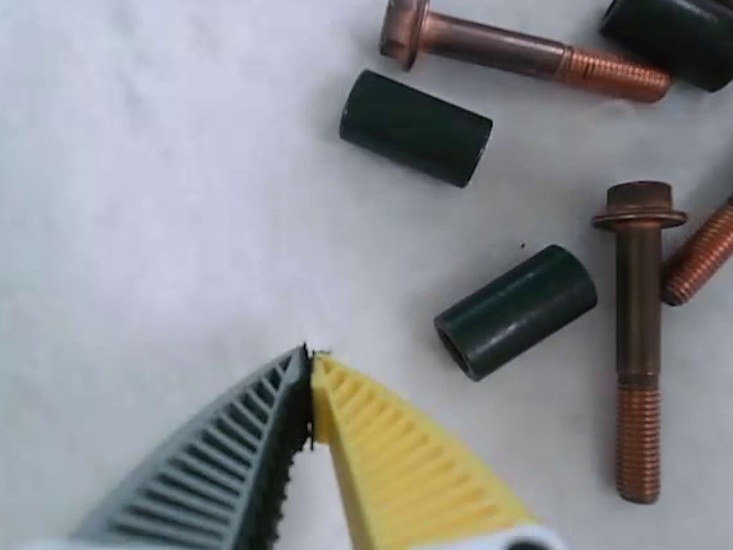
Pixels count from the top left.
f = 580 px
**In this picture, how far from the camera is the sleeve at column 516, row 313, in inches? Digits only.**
5.4

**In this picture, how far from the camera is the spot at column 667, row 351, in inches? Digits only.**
6.0

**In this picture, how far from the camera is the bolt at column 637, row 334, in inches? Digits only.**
5.6

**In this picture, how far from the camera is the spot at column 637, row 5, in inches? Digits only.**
5.7

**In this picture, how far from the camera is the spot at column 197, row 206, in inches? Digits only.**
6.5

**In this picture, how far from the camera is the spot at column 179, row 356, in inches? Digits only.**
6.2

